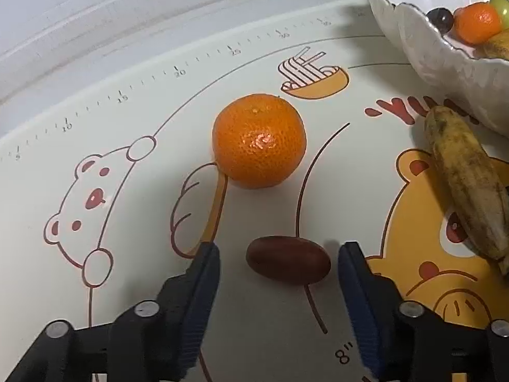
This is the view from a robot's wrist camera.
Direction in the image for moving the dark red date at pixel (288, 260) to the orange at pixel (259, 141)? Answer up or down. up
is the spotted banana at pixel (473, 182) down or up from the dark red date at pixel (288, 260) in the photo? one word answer up
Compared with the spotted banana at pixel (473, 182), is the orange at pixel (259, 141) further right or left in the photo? left
